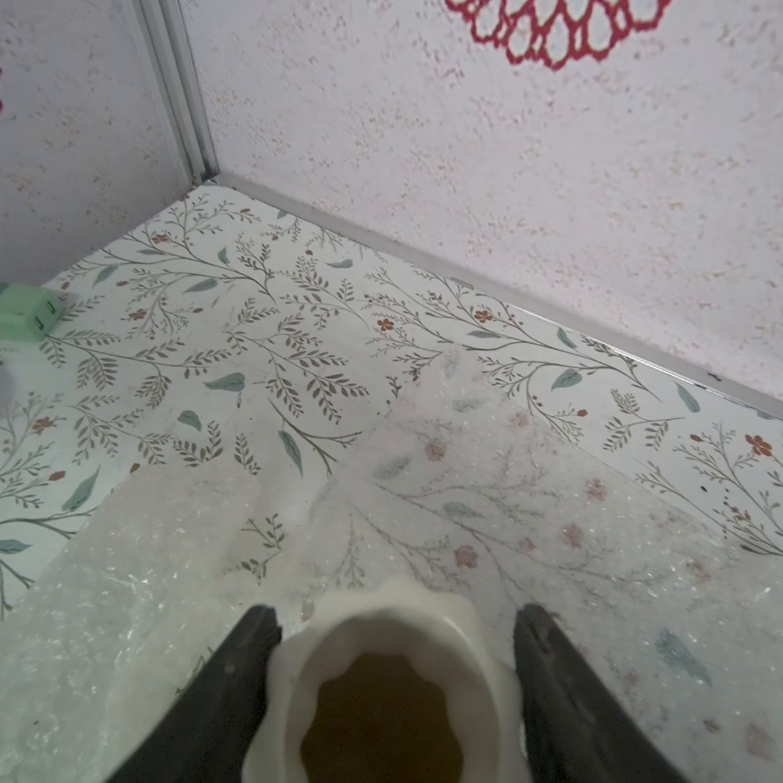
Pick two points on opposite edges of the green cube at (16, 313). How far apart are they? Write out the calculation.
True size ≈ 4.5 cm
Edges: (13, 341), (21, 284)
Apparent size = √((21 - 13)² + (341 - 284)²) = 58 px
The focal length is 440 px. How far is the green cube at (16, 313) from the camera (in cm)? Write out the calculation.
Depth = focal length × true size / apparent size = 440 × 4.5 / 58 = 34.1 cm
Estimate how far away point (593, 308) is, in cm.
44.1
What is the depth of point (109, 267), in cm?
42.8
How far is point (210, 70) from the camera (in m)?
0.487
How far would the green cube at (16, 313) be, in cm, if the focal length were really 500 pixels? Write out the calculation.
Depth = focal length × true size / apparent size = 500 × 4.5 / 58 = 38.8 cm
